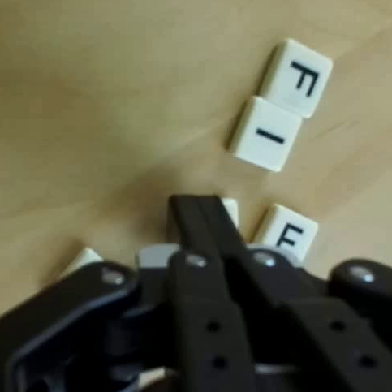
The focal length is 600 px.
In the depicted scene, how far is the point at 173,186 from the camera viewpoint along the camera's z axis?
0.174 metres

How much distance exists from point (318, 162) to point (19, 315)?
0.398 feet

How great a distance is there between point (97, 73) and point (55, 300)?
0.066 metres

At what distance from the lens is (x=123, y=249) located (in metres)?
0.171

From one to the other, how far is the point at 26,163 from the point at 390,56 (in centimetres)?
12.3

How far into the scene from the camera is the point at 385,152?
213mm

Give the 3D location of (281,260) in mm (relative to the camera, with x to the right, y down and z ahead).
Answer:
(18, 14, 134)

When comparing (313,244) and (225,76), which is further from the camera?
(313,244)

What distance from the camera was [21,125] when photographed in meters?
0.146

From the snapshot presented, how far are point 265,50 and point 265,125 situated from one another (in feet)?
0.071

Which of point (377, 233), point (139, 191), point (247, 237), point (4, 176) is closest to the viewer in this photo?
point (4, 176)

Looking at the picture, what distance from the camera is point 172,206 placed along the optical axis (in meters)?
0.163

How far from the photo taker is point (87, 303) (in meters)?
0.110

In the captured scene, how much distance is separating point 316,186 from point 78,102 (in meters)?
0.087

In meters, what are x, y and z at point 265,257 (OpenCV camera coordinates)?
(0.014, 0.013, 0.134)

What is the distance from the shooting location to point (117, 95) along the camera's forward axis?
0.157 m

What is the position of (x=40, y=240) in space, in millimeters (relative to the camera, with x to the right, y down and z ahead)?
(-42, 12, 157)

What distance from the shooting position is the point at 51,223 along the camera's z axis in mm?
157

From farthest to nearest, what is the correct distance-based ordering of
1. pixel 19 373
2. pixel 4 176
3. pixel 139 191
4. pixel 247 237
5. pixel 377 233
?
1. pixel 377 233
2. pixel 247 237
3. pixel 139 191
4. pixel 4 176
5. pixel 19 373

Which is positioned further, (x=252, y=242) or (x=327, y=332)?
(x=252, y=242)

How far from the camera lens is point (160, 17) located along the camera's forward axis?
15.8 centimetres

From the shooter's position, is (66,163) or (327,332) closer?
(327,332)

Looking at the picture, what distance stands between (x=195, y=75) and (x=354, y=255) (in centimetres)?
9.1
